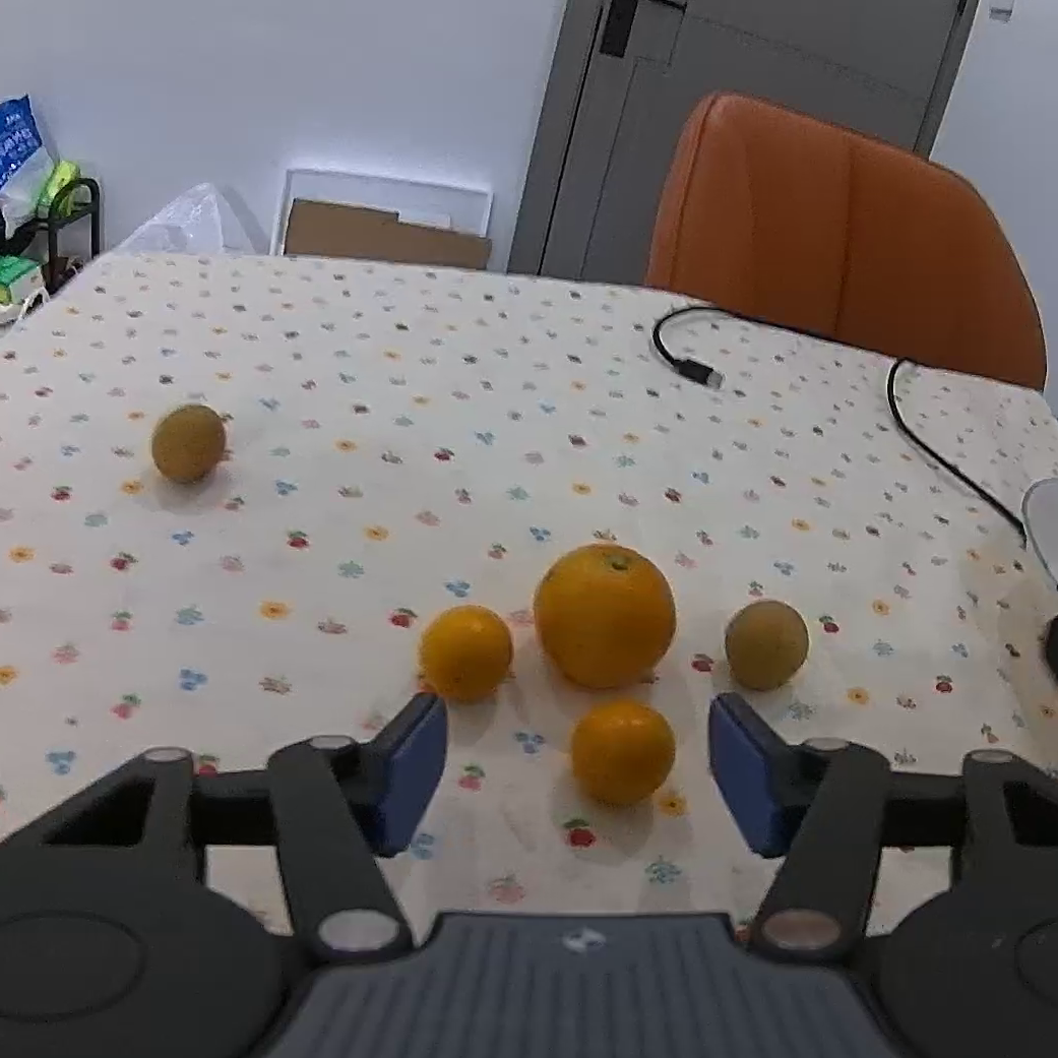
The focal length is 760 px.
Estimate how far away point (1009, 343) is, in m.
0.658
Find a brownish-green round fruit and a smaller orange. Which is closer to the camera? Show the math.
Brownish-green round fruit: pixel (765, 645), depth ≈ 21.2 cm
Smaller orange: pixel (465, 650), depth ≈ 18.3 cm
Depths: 18.3 < 21.2
Closer: smaller orange
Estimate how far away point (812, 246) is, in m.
0.604
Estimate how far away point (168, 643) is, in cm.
18.0
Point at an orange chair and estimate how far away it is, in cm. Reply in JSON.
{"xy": [845, 238], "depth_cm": 62.9}
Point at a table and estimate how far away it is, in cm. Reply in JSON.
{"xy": [347, 420], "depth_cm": 28.6}
